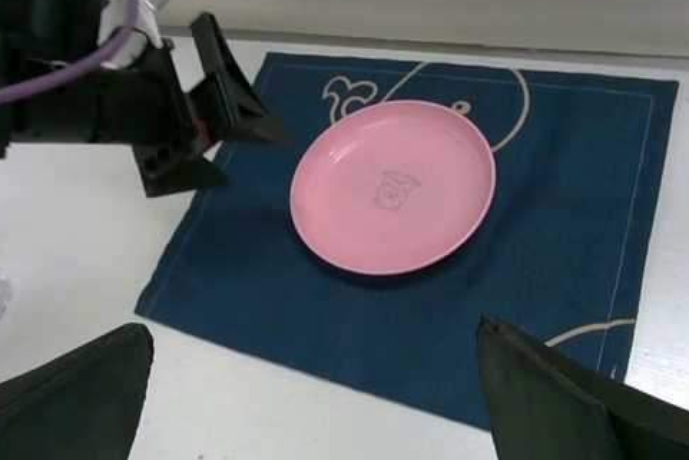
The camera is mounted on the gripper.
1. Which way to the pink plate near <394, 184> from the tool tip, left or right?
That's right.
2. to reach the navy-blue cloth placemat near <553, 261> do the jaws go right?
yes
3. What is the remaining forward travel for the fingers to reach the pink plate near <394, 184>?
33.9 cm.
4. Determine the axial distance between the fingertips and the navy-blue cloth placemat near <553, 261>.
22.8 cm more.
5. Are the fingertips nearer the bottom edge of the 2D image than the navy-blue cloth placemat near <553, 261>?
Yes.
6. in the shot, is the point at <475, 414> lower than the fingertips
Yes.
